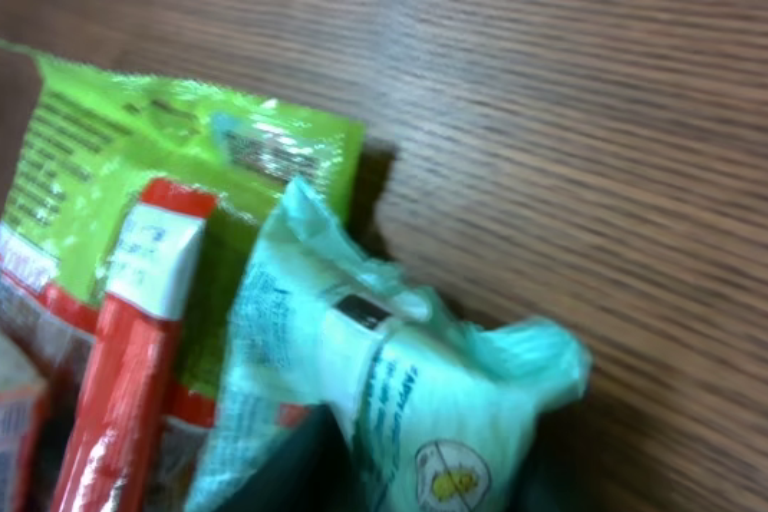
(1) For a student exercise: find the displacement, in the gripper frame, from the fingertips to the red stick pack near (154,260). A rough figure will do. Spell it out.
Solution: Left six centimetres, up two centimetres, forward three centimetres
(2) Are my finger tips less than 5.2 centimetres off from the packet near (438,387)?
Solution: Yes
